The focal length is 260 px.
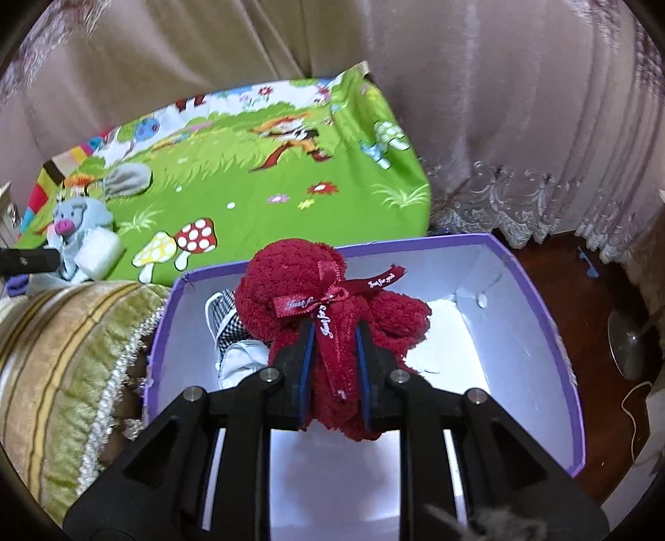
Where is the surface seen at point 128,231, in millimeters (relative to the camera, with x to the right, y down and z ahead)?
(-279, -37, 259)

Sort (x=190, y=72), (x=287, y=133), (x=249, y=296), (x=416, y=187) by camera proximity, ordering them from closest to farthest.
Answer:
1. (x=249, y=296)
2. (x=416, y=187)
3. (x=287, y=133)
4. (x=190, y=72)

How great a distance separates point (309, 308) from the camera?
116mm

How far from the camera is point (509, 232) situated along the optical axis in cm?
88.0

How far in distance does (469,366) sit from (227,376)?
9.73 inches

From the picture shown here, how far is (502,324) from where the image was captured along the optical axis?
0.21 meters

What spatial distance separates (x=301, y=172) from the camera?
0.32 m

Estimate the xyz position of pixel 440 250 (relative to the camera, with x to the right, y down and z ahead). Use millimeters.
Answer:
(98, -8, 225)

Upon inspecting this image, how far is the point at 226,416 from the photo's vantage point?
2.44 inches

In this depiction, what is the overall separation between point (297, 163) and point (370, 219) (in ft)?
0.50

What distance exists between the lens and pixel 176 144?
0.46 m

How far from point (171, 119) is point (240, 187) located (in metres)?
0.55

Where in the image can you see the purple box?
[536,287]

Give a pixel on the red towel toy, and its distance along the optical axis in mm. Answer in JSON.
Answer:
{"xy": [333, 316], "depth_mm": 113}

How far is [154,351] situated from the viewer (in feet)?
0.49

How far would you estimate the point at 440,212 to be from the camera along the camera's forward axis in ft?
2.78

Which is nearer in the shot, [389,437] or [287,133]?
[389,437]

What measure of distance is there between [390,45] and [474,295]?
22.94 inches
